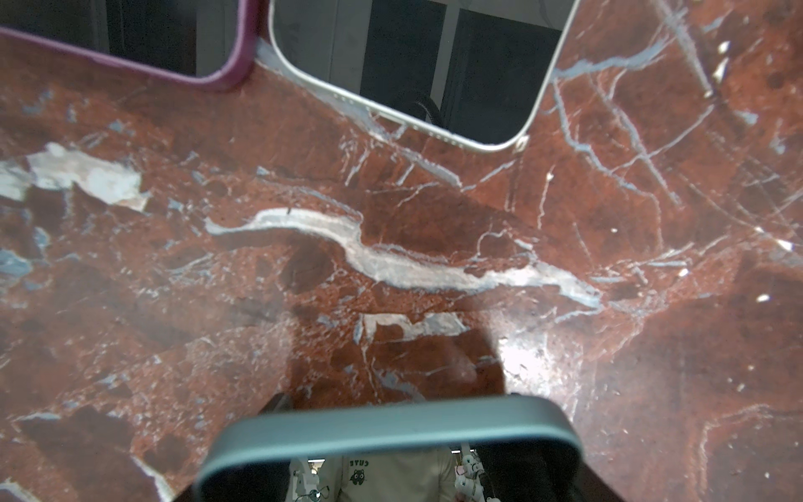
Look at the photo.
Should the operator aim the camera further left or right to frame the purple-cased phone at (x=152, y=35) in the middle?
left
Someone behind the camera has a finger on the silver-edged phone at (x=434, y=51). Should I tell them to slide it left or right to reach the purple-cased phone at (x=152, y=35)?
left
